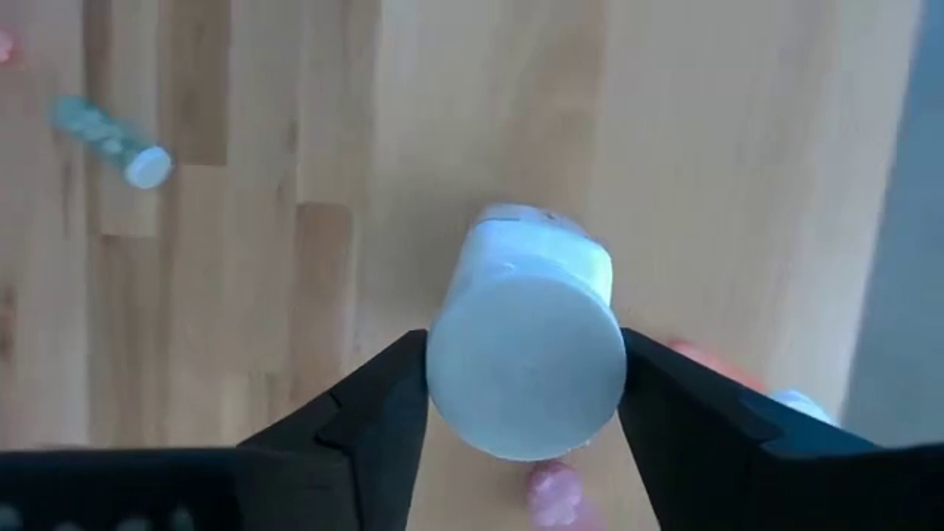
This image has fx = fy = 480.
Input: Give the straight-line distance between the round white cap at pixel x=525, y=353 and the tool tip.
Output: Distance is 20 mm.
